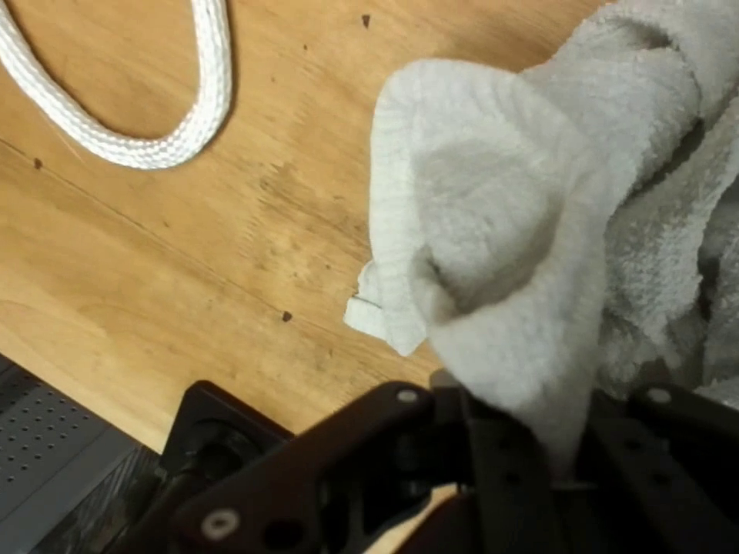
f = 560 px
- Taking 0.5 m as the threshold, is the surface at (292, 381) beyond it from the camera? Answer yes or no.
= no
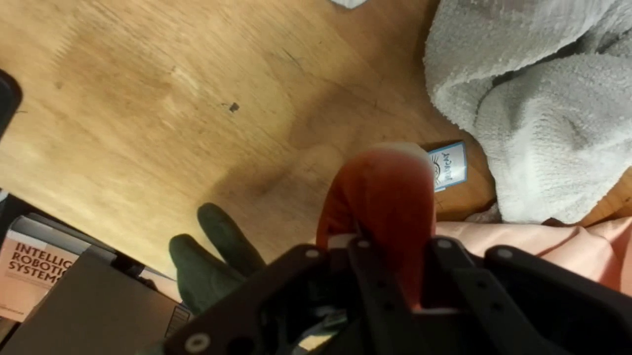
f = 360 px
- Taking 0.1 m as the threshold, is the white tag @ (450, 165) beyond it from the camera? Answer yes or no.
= yes
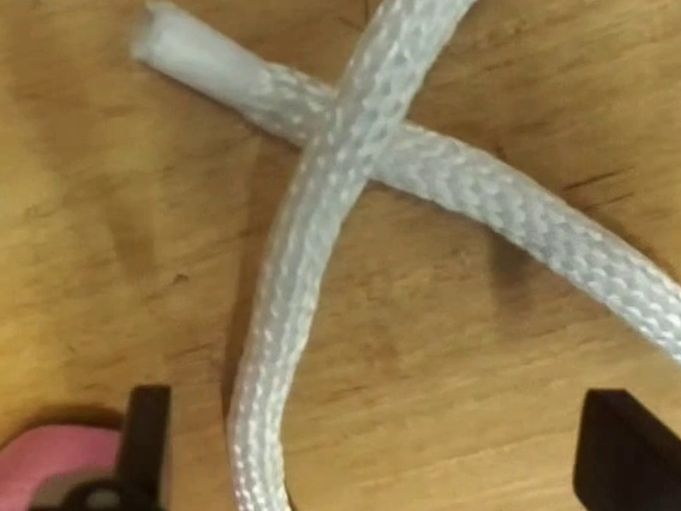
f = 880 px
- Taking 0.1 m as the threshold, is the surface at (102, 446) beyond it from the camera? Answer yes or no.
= yes
